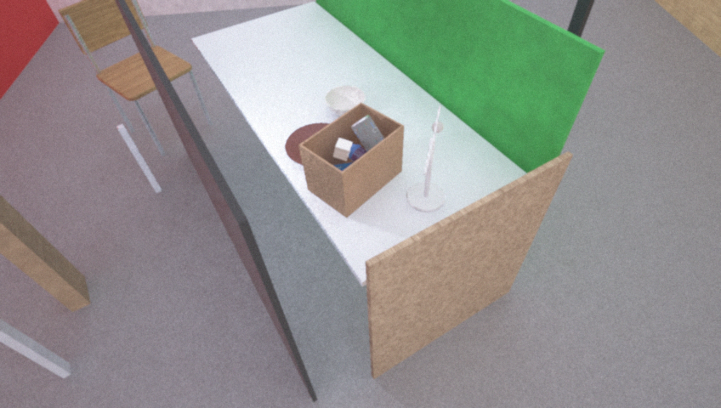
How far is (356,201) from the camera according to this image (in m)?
1.466

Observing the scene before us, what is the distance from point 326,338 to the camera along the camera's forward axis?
1942 millimetres

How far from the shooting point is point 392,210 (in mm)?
1487

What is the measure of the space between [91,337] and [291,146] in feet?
4.361

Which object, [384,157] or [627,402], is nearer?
[384,157]

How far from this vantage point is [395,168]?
61.35 inches

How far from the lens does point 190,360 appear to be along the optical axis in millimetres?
1900

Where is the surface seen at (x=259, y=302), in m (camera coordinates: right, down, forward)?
(-0.490, 0.477, 2.073)

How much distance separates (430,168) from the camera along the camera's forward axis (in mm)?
1394

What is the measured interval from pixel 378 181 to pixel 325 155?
0.213m

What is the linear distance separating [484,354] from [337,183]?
1078 mm

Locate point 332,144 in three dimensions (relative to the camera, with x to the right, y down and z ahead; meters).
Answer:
(-0.099, -0.214, 1.523)

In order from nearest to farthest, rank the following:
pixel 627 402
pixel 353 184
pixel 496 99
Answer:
pixel 353 184
pixel 496 99
pixel 627 402

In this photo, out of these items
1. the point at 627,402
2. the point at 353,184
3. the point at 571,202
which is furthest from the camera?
the point at 571,202

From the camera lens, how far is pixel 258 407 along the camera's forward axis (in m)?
1.763

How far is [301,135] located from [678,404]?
186.6 centimetres

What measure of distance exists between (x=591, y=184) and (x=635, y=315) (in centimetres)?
81.8

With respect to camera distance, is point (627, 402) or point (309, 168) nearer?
point (309, 168)

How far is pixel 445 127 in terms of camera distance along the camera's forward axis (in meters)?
1.762

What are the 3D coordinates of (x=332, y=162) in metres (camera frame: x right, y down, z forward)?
(-0.103, -0.153, 1.584)

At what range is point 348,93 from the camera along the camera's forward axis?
6.168 feet

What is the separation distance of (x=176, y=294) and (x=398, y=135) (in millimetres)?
1415

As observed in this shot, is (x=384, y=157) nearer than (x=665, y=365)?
Yes
